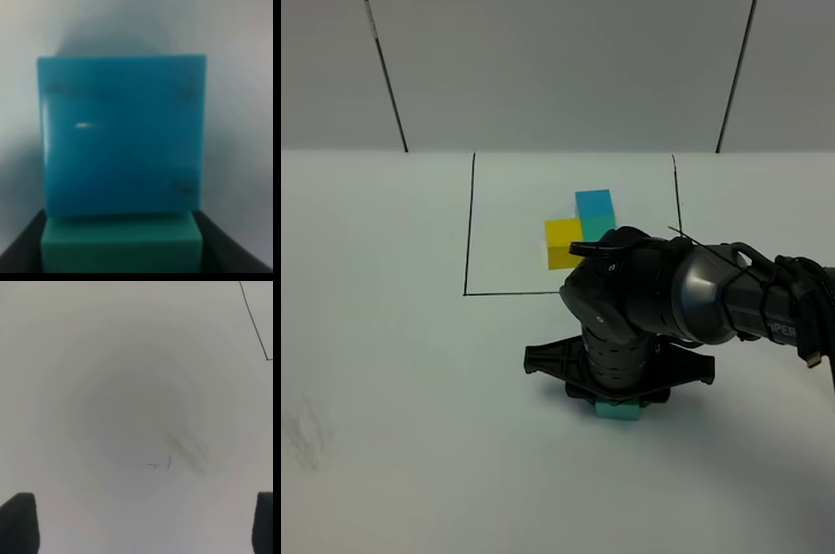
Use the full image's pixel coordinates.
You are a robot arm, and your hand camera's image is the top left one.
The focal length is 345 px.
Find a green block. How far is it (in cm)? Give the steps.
Position in the image: (121, 244)
Edge pixels: (41, 242), (202, 242)
Size in the image = 202 - 41 = 161 px
True size ~ 4.0 cm
Depth = focal length * true size / size in the image = 345 * 4.0 / 161 = 8.6 cm
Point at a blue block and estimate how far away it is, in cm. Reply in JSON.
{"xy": [121, 133], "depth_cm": 8.5}
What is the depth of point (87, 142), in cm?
8.5
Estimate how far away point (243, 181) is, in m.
0.123
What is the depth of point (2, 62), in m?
0.118
